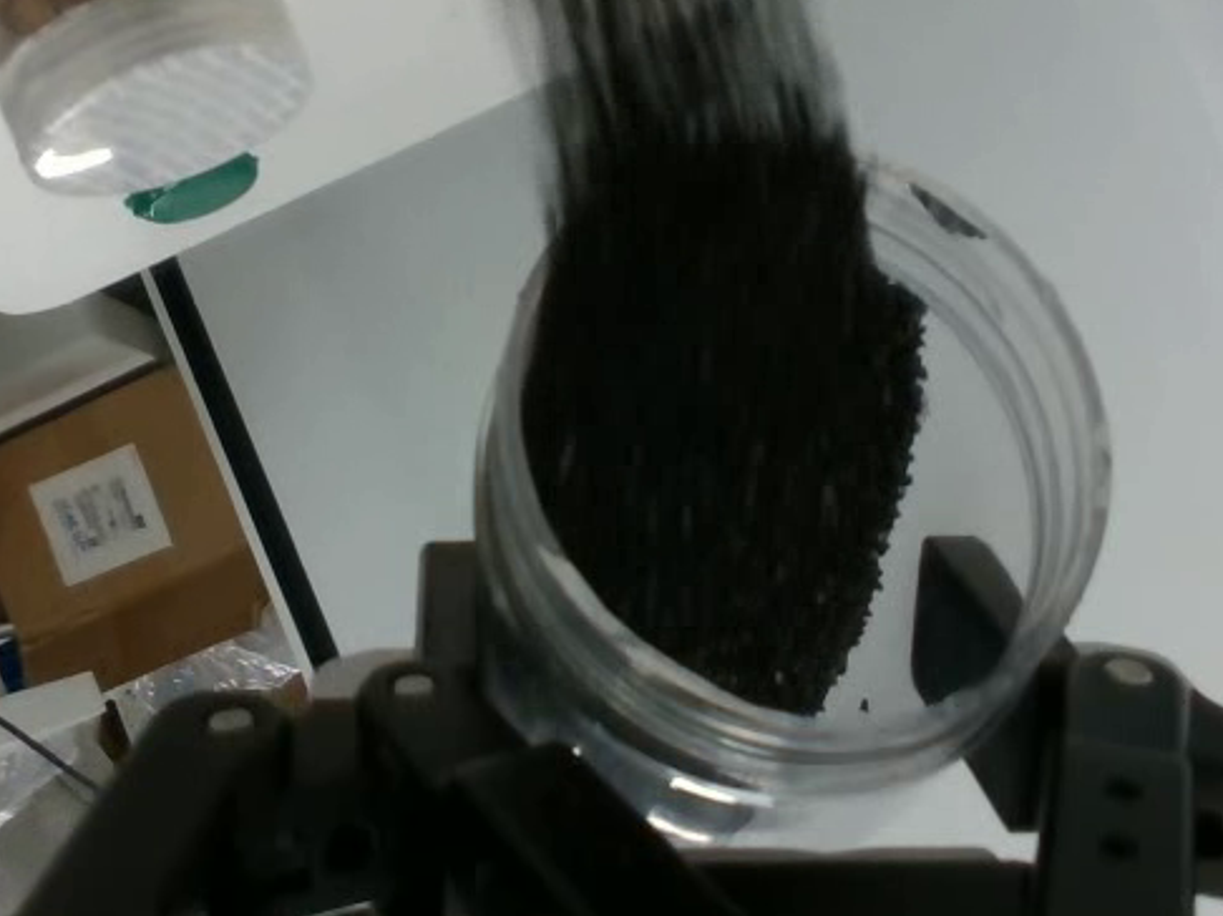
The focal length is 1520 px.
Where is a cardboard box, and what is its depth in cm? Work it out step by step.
Location: (104, 512)
Edge pixels: (60, 416), (161, 666)
Span in the image = √((161 − 60)² + (666 − 416)²) = 270 px
Actual span ≈ 22.8 cm
Depth = focal length × actual span ÷ span in the image = 1520 × 22.8 ÷ 270 = 128.4 cm
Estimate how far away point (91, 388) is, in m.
1.28
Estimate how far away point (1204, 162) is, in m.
0.84
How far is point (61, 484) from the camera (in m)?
1.29
